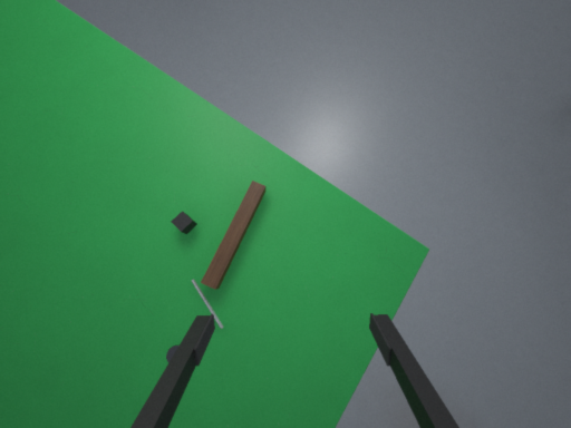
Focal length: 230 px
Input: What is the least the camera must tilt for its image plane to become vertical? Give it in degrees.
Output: 74
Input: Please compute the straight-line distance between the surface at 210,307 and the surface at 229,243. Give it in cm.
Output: 7.5
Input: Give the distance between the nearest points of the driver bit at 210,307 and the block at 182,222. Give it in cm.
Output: 5.6
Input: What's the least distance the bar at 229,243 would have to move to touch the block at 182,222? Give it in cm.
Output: 4.2
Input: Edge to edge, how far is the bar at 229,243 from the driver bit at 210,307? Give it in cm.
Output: 0.8
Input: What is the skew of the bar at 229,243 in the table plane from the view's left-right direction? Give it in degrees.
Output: 67
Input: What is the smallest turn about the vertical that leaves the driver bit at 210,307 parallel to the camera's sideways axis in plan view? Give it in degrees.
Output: 53
